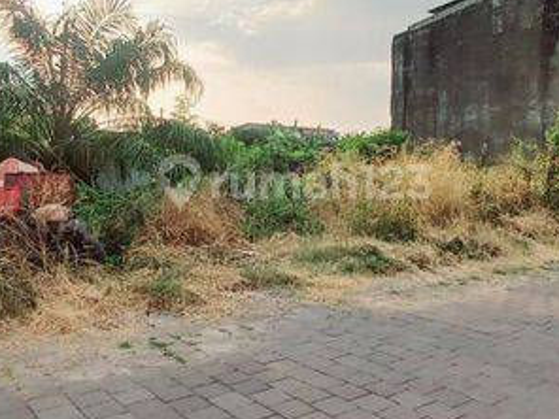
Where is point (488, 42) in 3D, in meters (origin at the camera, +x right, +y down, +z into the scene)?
(7.18, -5.75, 21.23)

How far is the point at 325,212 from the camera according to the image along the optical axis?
986 cm

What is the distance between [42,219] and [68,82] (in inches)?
246

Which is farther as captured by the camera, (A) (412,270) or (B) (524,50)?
(B) (524,50)

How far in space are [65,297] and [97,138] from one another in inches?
260

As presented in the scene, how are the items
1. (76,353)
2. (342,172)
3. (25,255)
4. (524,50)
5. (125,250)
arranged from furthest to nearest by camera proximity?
(524,50) → (342,172) → (125,250) → (25,255) → (76,353)

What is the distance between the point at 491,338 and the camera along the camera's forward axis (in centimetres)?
463

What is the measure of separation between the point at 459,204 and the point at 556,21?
41.2 feet

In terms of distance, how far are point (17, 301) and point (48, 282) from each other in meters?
0.67

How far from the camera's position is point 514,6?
67.1ft

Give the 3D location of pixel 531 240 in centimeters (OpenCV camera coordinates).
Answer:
(377, 46, 934)

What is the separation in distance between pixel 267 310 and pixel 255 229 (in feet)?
12.4

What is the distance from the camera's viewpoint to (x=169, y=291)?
18.2 feet

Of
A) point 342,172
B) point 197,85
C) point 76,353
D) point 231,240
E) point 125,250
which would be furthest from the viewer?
point 197,85

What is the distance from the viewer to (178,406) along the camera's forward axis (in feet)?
10.9

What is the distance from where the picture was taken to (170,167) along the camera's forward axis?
11537 millimetres

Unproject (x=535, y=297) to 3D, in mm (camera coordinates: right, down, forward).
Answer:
(2501, 852, 6129)

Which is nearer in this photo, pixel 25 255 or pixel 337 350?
pixel 337 350

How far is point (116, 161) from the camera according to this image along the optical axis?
37.4ft

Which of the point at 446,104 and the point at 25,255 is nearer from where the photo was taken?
the point at 25,255

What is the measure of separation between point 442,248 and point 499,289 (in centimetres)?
177

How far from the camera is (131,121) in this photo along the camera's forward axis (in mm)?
12252

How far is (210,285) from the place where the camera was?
6.14 meters
